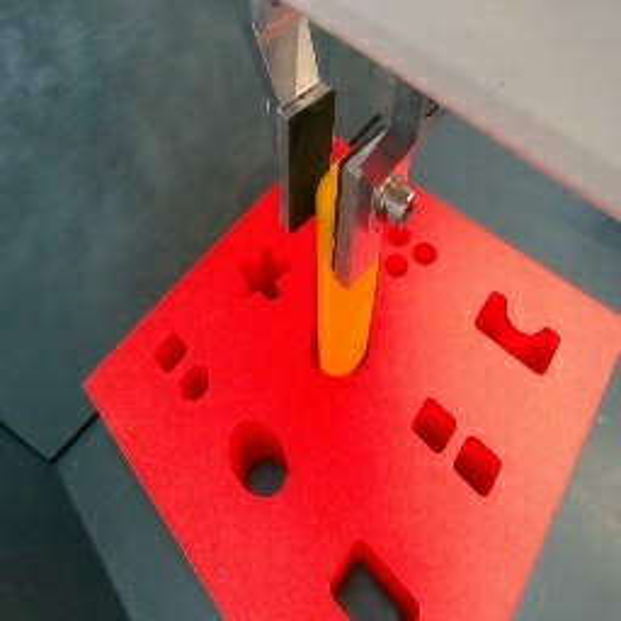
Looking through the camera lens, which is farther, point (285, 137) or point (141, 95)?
point (141, 95)

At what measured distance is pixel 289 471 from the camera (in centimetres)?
19.6

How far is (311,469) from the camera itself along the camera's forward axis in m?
0.195

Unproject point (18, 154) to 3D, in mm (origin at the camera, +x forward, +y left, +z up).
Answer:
(245, 186, 78)

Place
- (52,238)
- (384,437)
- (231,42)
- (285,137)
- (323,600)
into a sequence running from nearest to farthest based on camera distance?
(285,137)
(323,600)
(384,437)
(52,238)
(231,42)

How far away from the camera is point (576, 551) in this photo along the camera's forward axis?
21.1 cm

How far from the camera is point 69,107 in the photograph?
0.846ft

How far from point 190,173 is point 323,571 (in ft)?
0.769

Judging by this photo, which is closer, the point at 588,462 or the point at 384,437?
the point at 384,437

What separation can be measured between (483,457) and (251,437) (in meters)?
0.127

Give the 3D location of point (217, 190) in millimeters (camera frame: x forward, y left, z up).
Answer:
(310, 70, 75)

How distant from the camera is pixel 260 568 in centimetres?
17.7

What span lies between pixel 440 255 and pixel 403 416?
0.090 metres

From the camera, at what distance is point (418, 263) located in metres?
0.246

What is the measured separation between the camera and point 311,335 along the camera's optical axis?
0.231 meters

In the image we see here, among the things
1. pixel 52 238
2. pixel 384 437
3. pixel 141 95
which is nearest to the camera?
pixel 384 437

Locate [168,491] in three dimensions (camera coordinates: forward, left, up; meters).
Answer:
(0.197, 0.070, -0.070)

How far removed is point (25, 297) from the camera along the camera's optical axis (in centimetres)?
24.9

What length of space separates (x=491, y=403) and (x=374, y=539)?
0.270ft

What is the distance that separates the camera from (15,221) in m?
0.246

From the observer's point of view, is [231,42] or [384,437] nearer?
[384,437]

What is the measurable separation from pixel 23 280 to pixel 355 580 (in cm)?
25.1

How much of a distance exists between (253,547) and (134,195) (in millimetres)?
206
